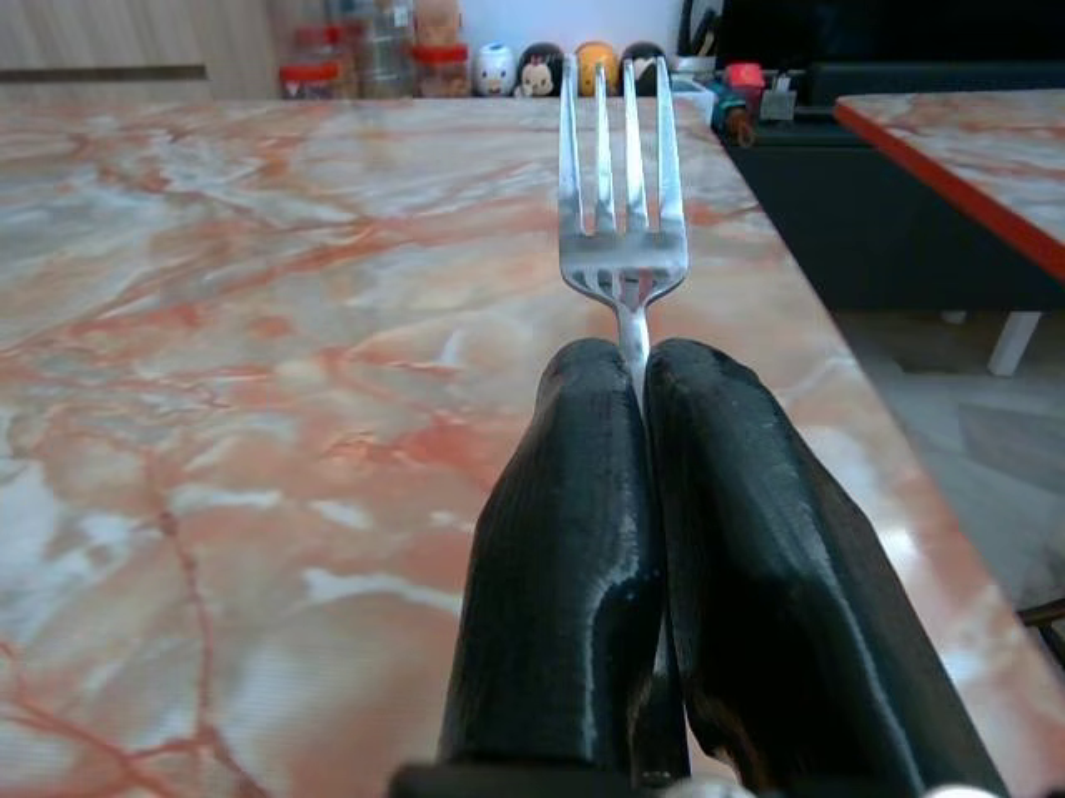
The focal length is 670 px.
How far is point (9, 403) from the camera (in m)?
0.283
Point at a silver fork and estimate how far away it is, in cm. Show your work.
Location: (626, 270)
Endpoints: (559, 234), (684, 234)
Size in pixels = 684 − 559 = 125 px
Physical size ≈ 2.4 cm
Distance = focal length × physical size / size in pixels = 670 × 2.4 / 125 = 12.9 cm
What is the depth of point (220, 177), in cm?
57.4
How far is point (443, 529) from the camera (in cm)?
21.5
